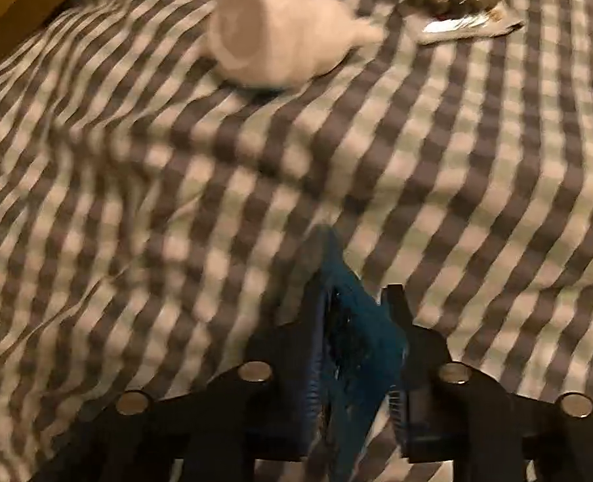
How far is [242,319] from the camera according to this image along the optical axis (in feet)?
0.60

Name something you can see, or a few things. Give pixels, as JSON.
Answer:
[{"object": "thin blister pack", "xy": [356, 341]}]

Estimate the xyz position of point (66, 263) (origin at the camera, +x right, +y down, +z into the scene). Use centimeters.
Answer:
(-13.1, 1.6, 20.2)

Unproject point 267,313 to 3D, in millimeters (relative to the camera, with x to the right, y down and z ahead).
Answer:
(-13, 33, 181)

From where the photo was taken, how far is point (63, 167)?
0.684ft

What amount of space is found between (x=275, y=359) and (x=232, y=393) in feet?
0.05

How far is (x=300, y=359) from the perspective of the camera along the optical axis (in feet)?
0.28

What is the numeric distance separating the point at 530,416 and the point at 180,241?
0.533ft

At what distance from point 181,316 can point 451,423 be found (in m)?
0.15

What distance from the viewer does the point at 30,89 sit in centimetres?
22.0

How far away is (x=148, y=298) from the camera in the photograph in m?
0.19

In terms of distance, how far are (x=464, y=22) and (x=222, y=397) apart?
0.703ft

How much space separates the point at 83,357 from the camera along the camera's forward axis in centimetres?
18.6

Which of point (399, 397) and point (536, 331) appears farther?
point (536, 331)

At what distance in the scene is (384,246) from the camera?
173mm

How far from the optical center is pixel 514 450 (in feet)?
0.18

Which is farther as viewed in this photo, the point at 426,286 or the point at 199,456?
the point at 426,286
